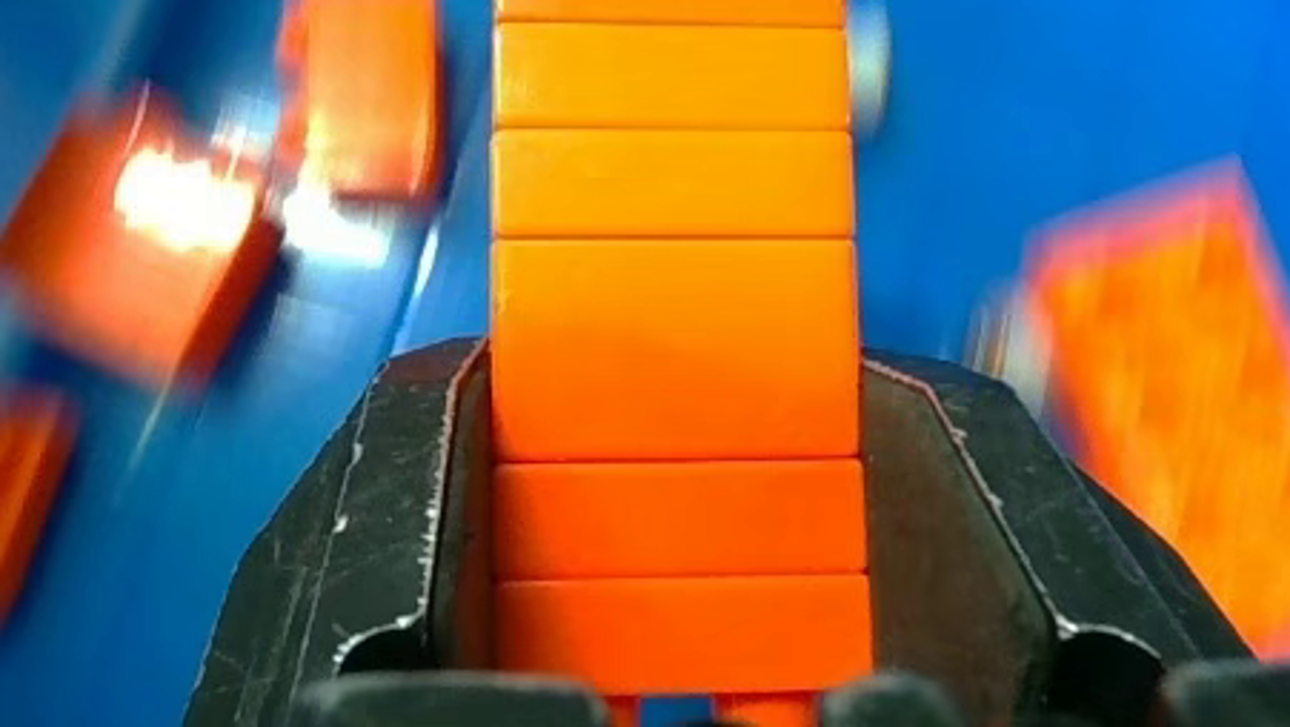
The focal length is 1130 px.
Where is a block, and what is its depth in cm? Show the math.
Position in the image: (667, 216)
Endpoints: (496, 184), (853, 184)
Span in pixels = 853 - 496 = 357 px
True span: about 3.2 cm
Depth = focal length * true span / span in pixels = 1130 * 3.2 / 357 = 10.1 cm
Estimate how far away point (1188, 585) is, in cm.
6.6
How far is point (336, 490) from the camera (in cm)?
7.3
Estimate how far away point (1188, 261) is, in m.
0.152
